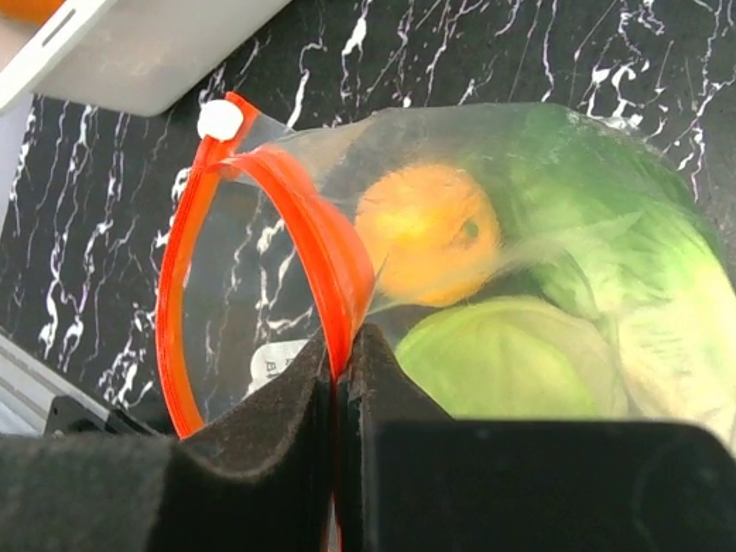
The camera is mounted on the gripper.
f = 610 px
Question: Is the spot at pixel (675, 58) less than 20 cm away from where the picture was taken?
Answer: nope

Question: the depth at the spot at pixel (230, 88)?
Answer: 49.1 cm

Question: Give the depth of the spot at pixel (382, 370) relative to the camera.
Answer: 11.3 cm

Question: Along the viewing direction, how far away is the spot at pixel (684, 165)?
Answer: 32.1 cm

